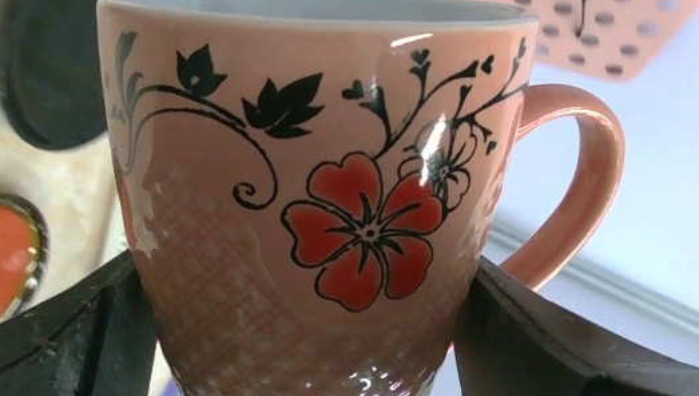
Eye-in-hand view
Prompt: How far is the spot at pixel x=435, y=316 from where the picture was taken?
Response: 10.5 cm.

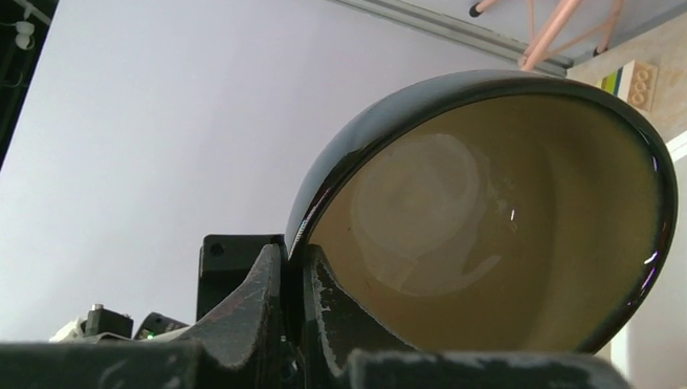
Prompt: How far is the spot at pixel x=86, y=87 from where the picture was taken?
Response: 79.9 cm.

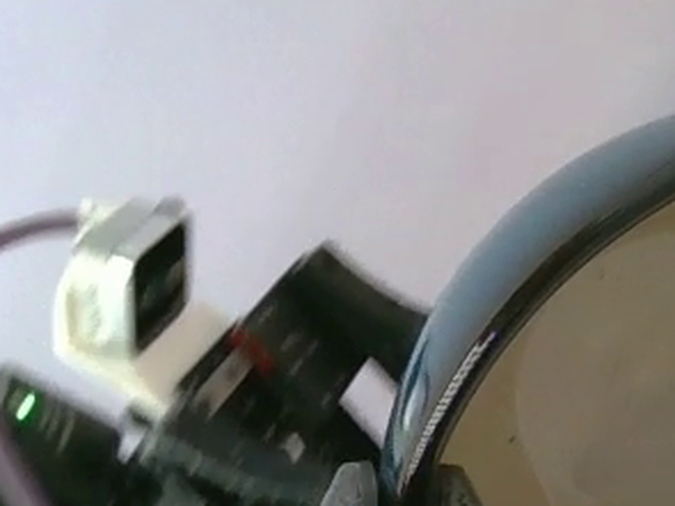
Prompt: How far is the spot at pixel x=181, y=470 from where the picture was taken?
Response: 31.7 cm.

